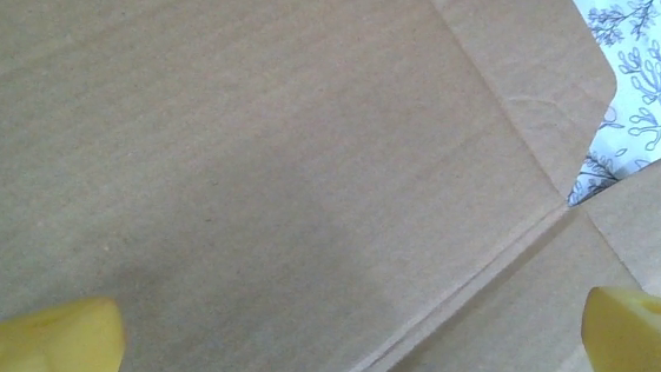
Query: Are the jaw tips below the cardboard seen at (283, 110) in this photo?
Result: yes
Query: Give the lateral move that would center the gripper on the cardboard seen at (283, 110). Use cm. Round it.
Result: 2cm to the left
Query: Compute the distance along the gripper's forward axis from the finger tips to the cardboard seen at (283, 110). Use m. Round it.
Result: approximately 0.07m
